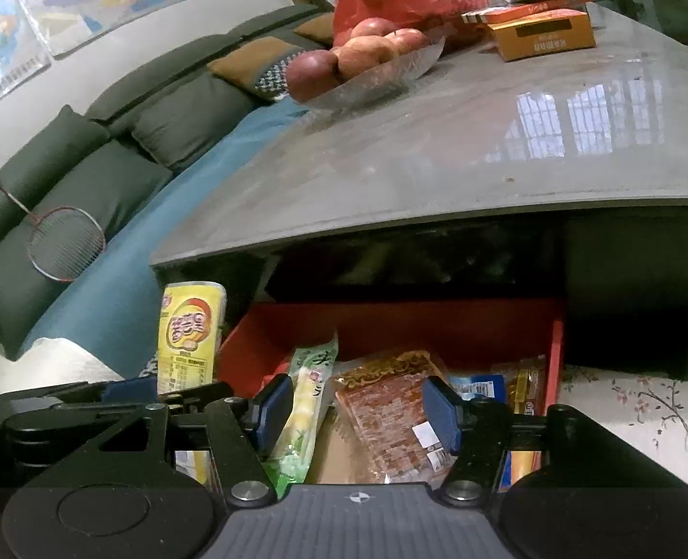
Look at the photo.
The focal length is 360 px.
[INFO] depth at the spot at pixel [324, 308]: 12.1 inches.
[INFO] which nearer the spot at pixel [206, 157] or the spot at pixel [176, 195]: The spot at pixel [176, 195].
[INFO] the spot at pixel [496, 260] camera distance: 7.5 inches.
